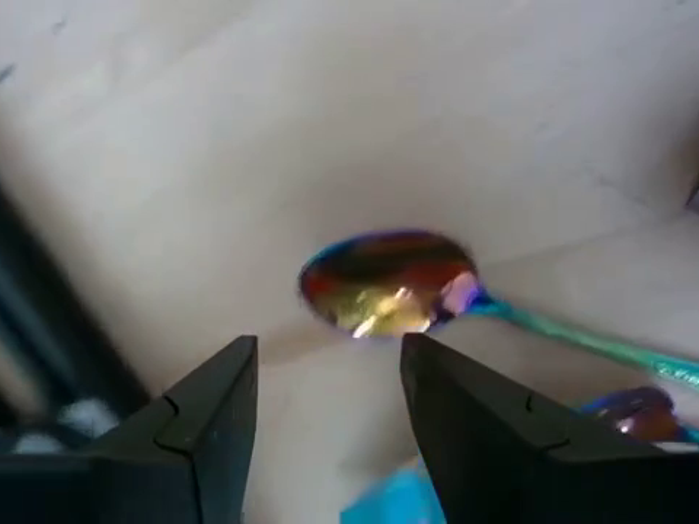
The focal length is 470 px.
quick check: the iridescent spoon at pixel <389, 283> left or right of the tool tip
Right.
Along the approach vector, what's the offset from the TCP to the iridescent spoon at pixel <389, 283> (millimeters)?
14 millimeters.
